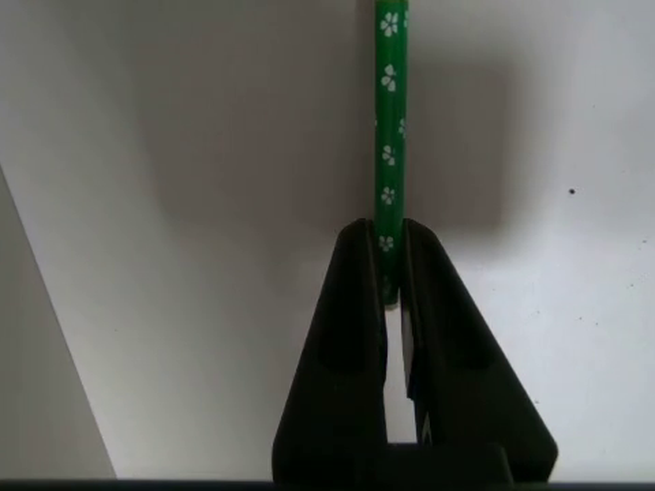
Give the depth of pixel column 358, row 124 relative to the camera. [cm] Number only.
14.0
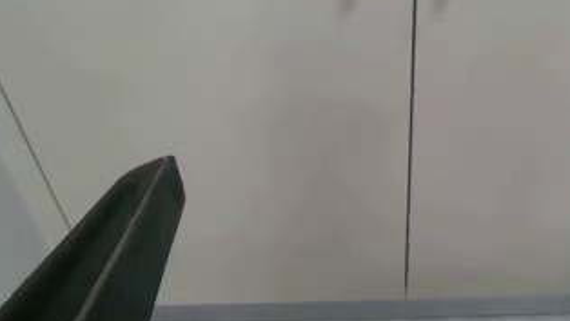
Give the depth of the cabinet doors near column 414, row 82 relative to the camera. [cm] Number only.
55.5
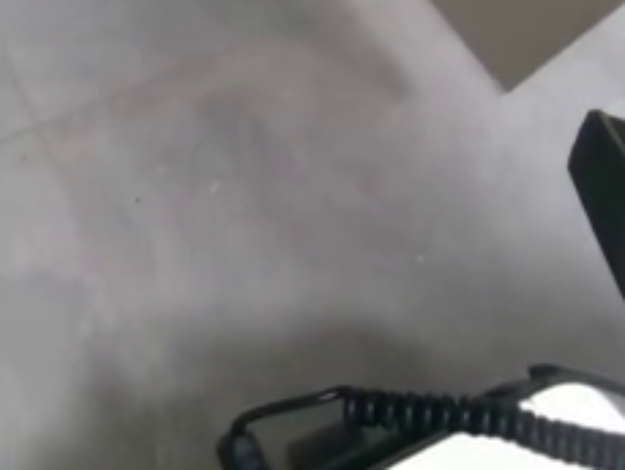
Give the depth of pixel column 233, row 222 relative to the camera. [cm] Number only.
74.7
